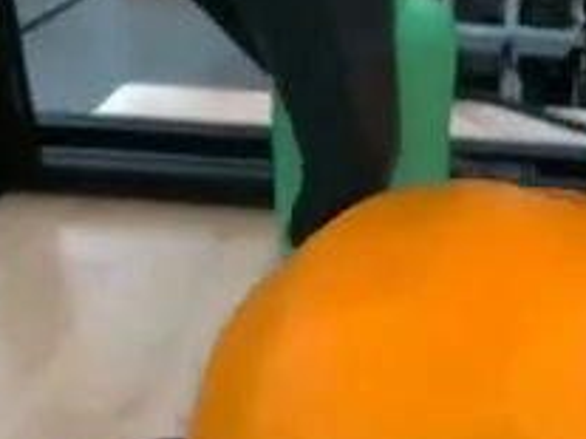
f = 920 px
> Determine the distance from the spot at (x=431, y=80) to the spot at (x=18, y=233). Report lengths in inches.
9.7 inches
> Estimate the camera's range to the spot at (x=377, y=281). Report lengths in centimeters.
9.2 centimeters
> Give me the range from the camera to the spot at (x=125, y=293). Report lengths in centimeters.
43.1 centimeters
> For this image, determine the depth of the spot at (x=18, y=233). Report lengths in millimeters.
489 millimeters
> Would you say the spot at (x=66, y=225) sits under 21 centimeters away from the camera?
nope
